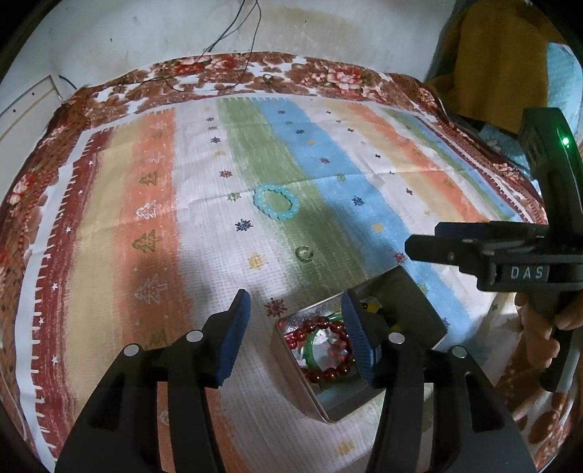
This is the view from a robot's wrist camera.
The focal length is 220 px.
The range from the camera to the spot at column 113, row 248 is 23 cm.
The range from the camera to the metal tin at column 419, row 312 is 20 cm.
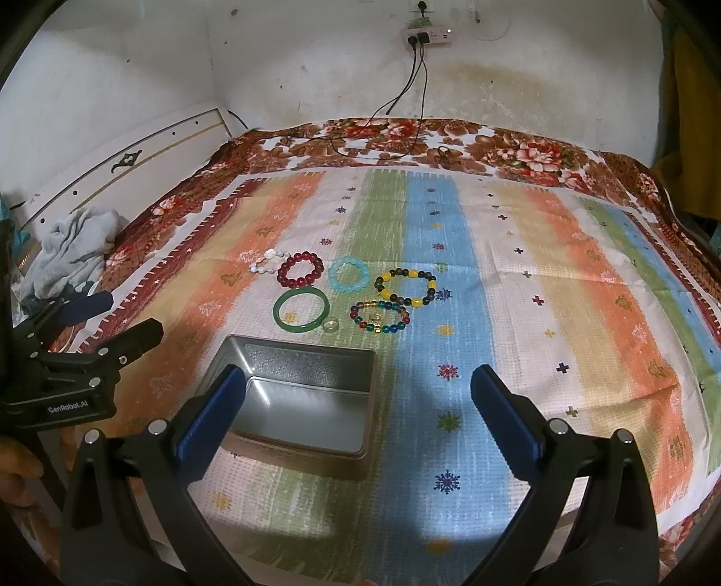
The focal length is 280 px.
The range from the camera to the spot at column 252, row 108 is 103 cm.
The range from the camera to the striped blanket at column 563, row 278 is 36 cm.
